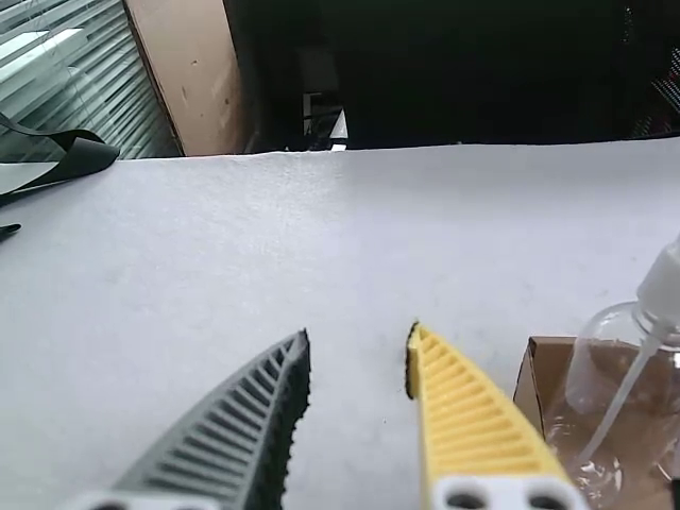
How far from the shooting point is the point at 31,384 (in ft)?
0.93

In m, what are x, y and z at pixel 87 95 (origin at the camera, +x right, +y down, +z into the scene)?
(-0.393, -0.248, 0.747)

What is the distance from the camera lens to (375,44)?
0.51 m

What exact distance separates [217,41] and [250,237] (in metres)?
0.94

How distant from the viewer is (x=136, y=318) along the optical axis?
1.030ft

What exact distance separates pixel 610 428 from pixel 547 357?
0.133 ft

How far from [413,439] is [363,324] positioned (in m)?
0.08

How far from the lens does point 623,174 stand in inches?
14.76

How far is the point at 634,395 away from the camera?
0.16m

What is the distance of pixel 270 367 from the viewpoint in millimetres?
111

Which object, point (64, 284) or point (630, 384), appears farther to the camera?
point (64, 284)

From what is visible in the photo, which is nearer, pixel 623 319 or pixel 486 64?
pixel 623 319

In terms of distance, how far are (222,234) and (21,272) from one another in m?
0.15

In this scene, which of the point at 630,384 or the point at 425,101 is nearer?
the point at 630,384

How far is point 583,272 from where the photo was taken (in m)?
0.31

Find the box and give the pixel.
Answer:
(539, 373)

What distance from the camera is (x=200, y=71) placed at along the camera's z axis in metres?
1.05

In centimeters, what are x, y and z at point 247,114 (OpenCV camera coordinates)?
(-25.4, -38.2, 130.2)
